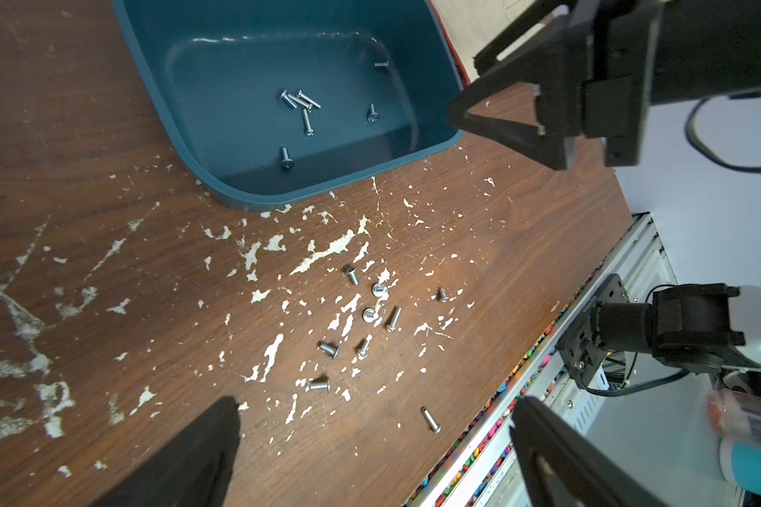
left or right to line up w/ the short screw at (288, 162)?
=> Going by the photo, left.
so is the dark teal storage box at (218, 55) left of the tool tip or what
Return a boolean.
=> True
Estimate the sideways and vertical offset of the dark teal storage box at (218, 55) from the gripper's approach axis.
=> It's 0.125m left and 0.116m up.
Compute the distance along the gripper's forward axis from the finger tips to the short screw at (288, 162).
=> 0.182m or so.
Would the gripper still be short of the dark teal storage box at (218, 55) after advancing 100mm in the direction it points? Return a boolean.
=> True
